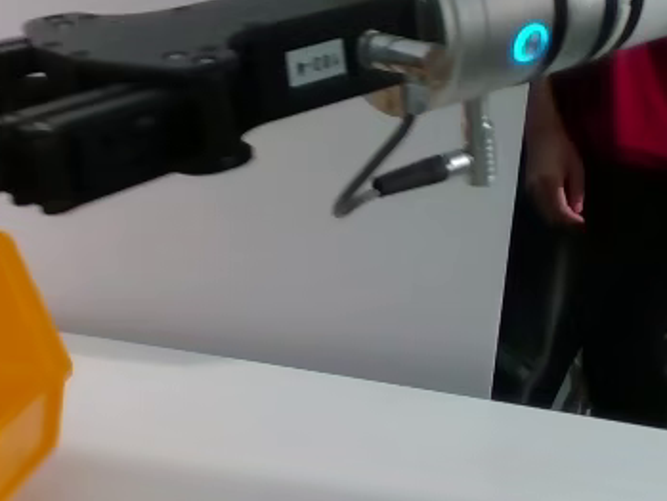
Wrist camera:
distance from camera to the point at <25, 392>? 20.3 inches
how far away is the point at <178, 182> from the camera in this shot 32.4 inches
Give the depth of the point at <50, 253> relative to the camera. 33.4 inches
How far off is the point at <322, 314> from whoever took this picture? 32.5 inches
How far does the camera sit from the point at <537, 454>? 26.8 inches
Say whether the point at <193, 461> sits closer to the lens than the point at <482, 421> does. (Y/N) Y
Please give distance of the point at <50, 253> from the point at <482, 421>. 13.2 inches
